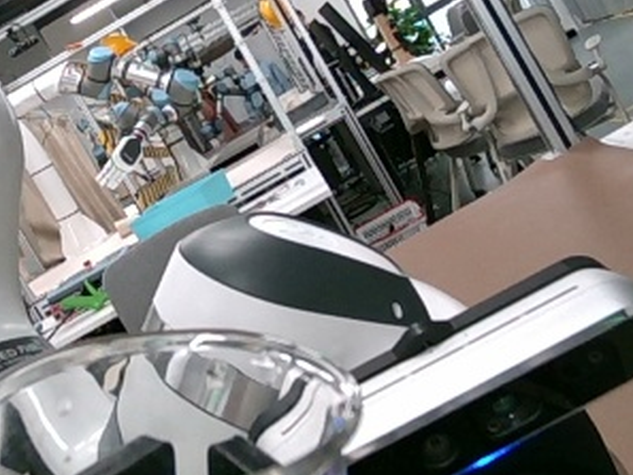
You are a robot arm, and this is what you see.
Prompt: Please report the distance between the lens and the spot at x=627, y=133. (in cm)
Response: 121.6 cm

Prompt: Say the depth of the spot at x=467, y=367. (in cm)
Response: 22.9 cm

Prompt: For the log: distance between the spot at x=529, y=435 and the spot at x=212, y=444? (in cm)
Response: 11.0 cm

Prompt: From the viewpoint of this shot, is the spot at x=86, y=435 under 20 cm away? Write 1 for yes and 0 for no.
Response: 1

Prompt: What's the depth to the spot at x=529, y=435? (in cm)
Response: 23.1 cm

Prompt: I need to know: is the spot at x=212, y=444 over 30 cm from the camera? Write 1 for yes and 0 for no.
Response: 0

